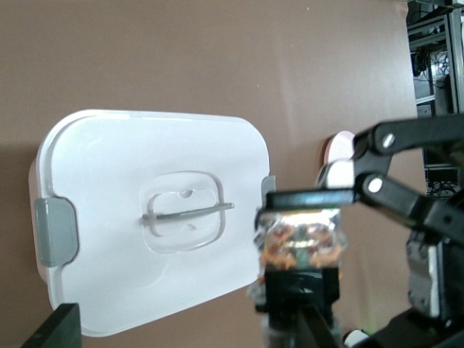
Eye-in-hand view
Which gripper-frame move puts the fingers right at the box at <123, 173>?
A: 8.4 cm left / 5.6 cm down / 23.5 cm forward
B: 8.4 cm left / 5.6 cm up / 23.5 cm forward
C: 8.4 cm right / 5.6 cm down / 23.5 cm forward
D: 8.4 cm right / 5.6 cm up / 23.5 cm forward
B: 8.4 cm left / 5.6 cm up / 23.5 cm forward
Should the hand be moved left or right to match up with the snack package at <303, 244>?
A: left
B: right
B: right
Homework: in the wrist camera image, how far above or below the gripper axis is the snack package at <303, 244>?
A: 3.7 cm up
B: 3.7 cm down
A: 3.7 cm up
